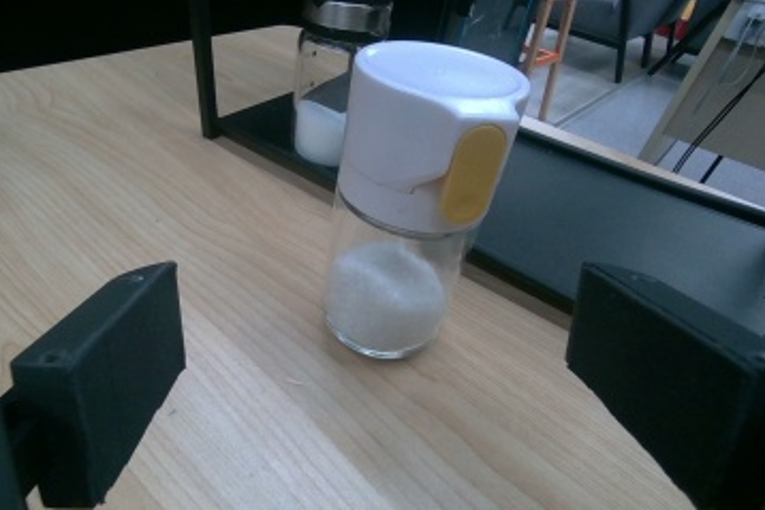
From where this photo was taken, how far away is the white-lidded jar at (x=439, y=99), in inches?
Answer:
5.2 in.
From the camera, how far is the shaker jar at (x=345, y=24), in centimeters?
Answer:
26.8 cm.
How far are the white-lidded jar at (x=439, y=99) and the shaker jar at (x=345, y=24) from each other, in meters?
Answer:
0.165 m.
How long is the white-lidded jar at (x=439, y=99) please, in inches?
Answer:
5.1 in.
